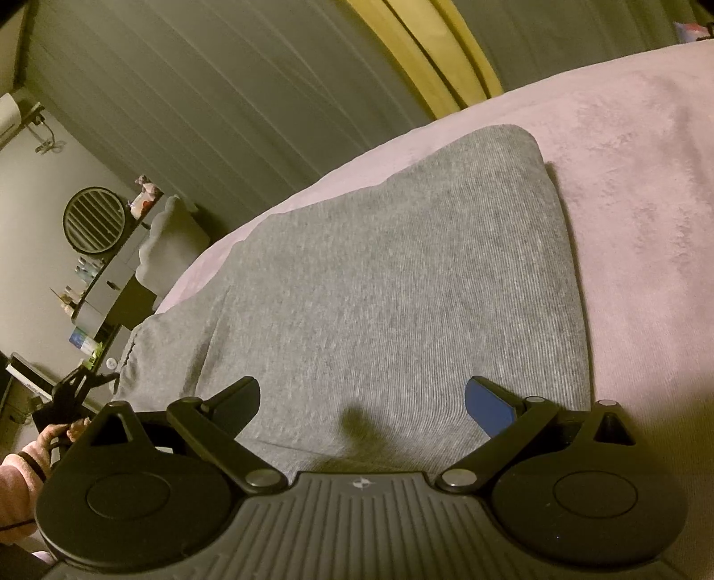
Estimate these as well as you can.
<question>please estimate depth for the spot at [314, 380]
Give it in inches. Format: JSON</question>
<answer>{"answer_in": 7.9}</answer>
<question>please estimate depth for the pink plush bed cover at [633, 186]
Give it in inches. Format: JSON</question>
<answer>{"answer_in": 5.3}</answer>
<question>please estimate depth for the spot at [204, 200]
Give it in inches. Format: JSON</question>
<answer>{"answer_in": 58.8}</answer>
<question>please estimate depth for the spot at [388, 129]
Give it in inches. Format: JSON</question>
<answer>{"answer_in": 37.5}</answer>
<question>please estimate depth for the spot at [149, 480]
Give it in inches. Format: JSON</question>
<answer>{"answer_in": 1.9}</answer>
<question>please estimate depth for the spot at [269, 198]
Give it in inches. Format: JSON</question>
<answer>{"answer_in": 53.4}</answer>
